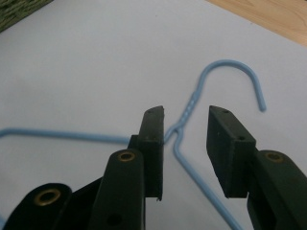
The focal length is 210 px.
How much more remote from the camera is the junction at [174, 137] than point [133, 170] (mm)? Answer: 98 mm
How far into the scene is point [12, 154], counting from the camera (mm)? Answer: 170 mm
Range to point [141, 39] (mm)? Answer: 214 mm
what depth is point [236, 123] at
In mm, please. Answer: 83 mm
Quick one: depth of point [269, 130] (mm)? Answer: 156 mm
